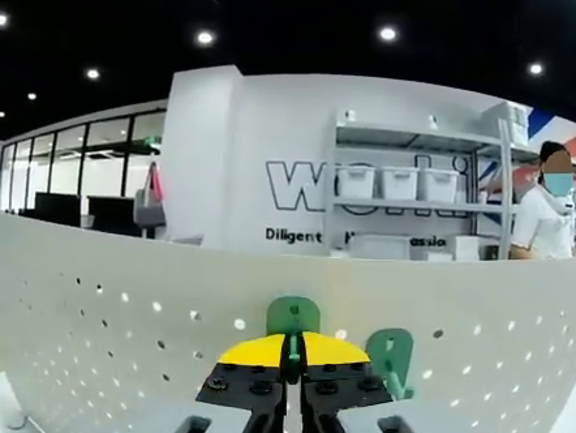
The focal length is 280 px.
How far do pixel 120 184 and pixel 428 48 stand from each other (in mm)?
4176

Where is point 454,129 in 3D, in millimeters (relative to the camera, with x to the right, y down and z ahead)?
(1703, -878, 2356)

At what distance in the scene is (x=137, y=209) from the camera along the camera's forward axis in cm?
227.8

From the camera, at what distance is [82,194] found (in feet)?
11.362

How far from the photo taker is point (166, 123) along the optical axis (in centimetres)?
246.6

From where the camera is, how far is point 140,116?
331.7cm

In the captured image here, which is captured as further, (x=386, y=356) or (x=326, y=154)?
(x=326, y=154)

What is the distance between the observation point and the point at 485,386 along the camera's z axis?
0.113 metres

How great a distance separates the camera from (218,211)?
7.846 feet

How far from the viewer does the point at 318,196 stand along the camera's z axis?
2533 mm

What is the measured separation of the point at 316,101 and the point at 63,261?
268.2 cm

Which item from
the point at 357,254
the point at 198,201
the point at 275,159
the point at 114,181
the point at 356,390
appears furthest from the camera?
the point at 114,181

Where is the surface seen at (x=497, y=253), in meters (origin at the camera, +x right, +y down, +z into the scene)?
(2.020, 0.381, 2.094)

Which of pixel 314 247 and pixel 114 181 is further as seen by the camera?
pixel 114 181

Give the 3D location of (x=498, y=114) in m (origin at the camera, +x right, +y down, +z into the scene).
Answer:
(1.988, -0.951, 1.909)

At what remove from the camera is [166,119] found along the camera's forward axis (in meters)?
2.467

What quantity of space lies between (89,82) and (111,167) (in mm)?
1490

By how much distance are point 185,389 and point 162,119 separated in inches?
149.29

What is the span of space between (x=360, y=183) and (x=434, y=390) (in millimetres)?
1910

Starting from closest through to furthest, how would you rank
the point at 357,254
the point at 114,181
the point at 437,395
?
the point at 437,395
the point at 357,254
the point at 114,181

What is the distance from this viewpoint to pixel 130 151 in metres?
3.325

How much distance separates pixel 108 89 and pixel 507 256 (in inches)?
211.47

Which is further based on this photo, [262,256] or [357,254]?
[357,254]
